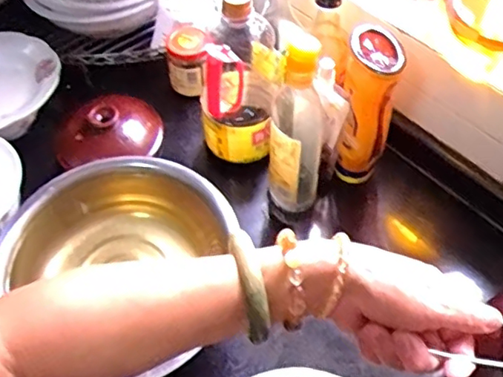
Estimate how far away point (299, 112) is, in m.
0.62
